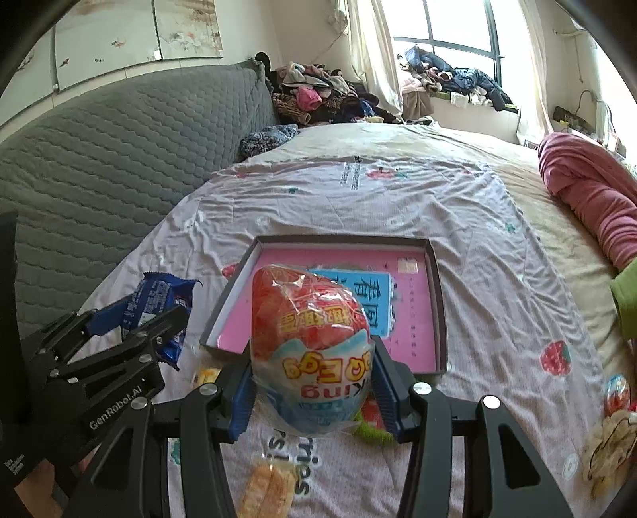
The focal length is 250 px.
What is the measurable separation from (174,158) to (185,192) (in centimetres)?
14.5

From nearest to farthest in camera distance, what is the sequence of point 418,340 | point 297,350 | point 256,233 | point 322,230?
1. point 297,350
2. point 418,340
3. point 322,230
4. point 256,233

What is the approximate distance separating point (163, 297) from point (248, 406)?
11.6cm

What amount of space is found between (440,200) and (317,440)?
0.514m

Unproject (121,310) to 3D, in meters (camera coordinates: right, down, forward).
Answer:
(-0.158, 0.026, 0.151)

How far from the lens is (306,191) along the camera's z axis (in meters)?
0.590

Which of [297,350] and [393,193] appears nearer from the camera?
[297,350]

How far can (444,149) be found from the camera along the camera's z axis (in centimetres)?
81.3

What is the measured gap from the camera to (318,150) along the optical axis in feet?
2.975

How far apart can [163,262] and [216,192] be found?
0.316 metres

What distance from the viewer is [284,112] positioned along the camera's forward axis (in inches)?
54.30

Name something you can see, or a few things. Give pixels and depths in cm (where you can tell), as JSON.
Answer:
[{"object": "plastic-wrapped surprise egg", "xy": [311, 347], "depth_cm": 8.1}, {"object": "yellow wrapped cake", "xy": [267, 490]}, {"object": "shallow box", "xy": [436, 303], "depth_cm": 29.8}]

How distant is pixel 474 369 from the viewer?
0.766ft

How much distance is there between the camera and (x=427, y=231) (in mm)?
411

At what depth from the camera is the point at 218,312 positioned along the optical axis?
33.5 centimetres

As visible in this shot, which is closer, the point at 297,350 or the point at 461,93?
the point at 297,350

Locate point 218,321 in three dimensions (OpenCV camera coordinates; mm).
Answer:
(-141, 61, 330)

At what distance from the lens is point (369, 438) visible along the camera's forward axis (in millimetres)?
197
